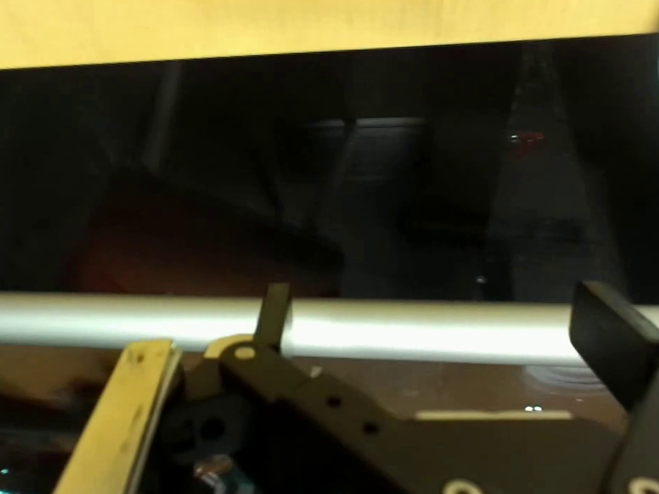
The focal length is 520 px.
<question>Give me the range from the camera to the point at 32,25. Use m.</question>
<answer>approximately 0.354 m</answer>
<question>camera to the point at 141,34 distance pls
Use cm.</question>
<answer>approximately 34.9 cm</answer>
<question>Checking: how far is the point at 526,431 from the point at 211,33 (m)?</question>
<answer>approximately 0.326 m</answer>
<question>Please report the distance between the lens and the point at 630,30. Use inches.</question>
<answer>approximately 12.0 in</answer>
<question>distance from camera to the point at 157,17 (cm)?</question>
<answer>approximately 33.7 cm</answer>
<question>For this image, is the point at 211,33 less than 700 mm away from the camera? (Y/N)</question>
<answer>Y</answer>
